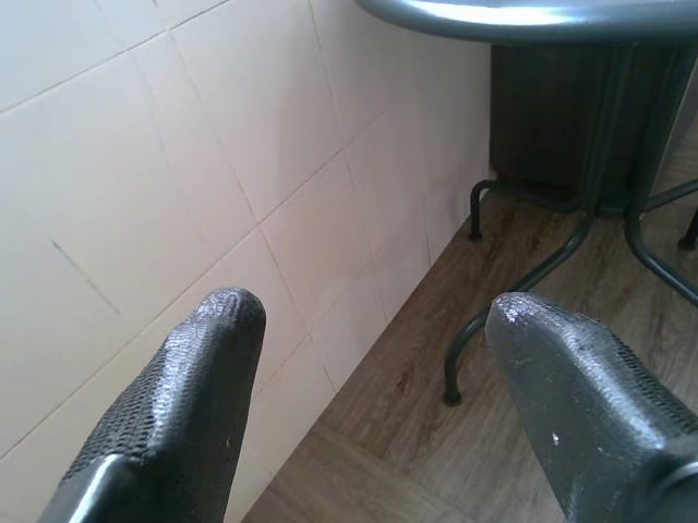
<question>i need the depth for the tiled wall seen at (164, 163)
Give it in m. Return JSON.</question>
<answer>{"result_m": 0.439}</answer>
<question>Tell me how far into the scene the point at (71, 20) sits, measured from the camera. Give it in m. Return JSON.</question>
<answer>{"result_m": 0.342}</answer>
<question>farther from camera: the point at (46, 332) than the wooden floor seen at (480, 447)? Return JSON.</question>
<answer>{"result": false}</answer>
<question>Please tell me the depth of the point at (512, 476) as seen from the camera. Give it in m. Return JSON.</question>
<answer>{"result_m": 0.718}</answer>
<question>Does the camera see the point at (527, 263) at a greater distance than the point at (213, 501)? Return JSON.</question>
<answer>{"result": true}</answer>
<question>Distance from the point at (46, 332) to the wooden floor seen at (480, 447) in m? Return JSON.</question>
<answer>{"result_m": 0.665}</answer>
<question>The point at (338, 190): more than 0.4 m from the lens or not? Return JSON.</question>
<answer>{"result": true}</answer>
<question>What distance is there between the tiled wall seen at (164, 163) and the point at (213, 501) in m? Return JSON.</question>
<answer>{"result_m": 0.426}</answer>
